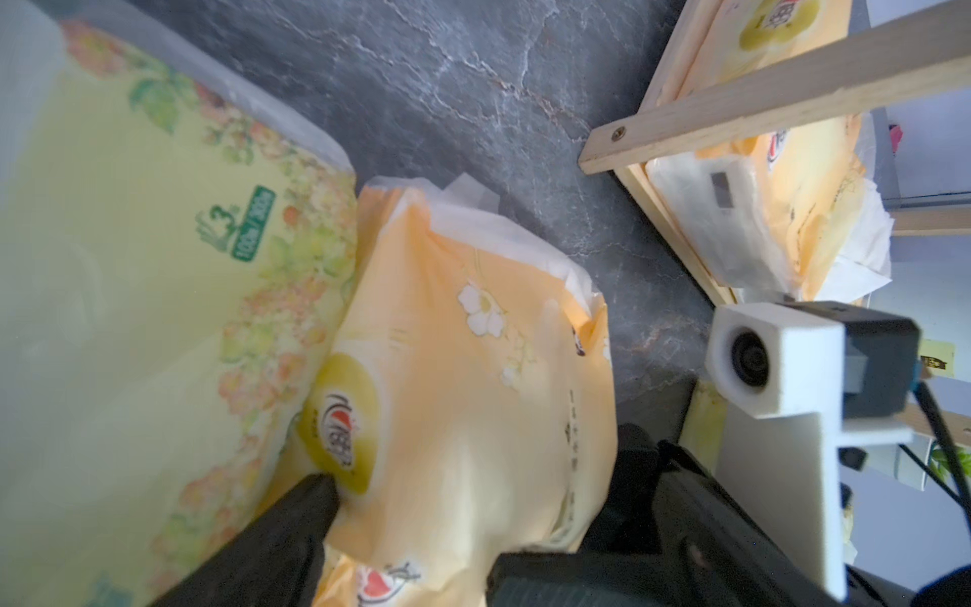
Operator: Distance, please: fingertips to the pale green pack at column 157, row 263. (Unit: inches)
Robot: 4 inches
